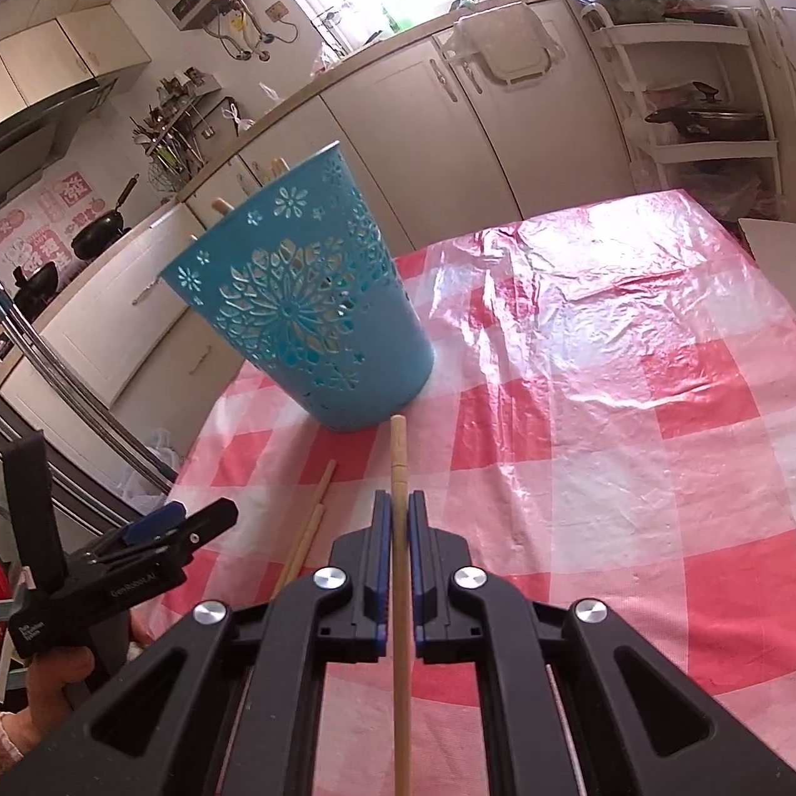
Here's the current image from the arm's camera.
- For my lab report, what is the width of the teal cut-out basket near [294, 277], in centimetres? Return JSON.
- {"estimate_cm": 10.3}
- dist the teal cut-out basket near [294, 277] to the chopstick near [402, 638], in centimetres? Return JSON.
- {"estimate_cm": 16.1}
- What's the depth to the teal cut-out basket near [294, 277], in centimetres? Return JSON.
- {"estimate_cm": 17.4}
